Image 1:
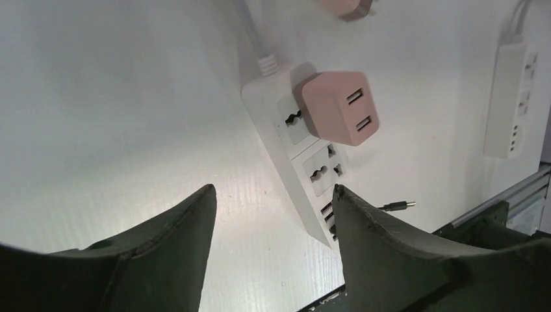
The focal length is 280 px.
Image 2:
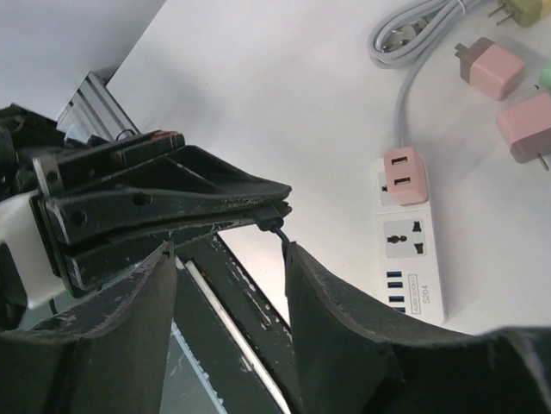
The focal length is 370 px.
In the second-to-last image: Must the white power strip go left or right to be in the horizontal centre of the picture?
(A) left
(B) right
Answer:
(A) left
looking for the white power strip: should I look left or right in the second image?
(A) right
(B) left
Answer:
(A) right
